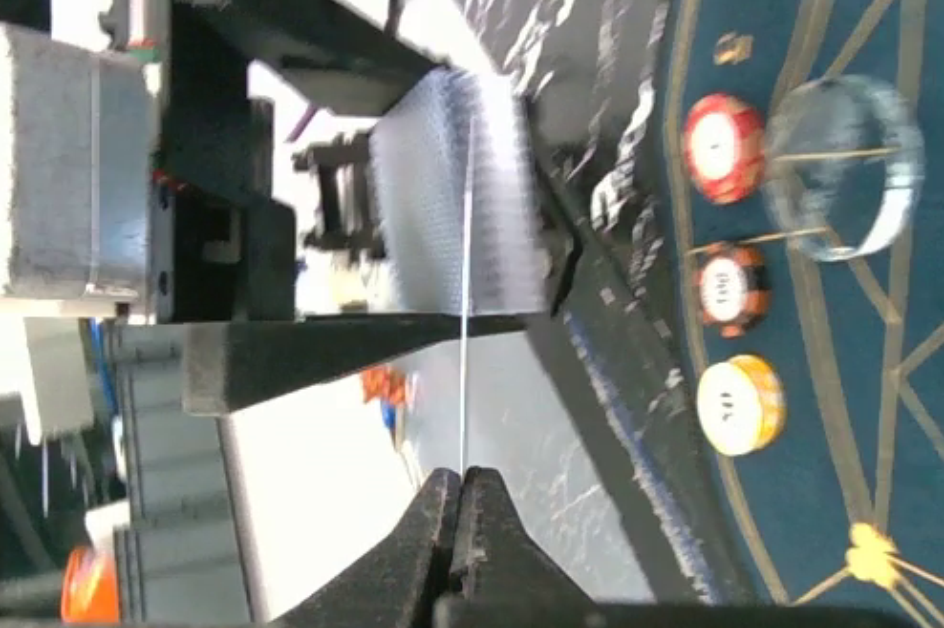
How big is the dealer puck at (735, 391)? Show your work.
Actual size ≈ 4.0 cm
Opposite edges: (723, 361), (757, 448)
Size in the image = √((757 − 723)² + (448 − 361)²) = 93 px
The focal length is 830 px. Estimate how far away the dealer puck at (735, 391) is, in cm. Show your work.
Depth = focal length × actual size ÷ size in the image = 830 × 4.0 ÷ 93 = 35.7 cm
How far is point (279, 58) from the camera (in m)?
0.217
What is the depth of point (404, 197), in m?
0.259
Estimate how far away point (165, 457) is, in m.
2.587
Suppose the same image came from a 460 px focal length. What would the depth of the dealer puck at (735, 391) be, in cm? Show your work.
Depth = focal length × actual size ÷ size in the image = 460 × 4.0 ÷ 93 = 19.8 cm
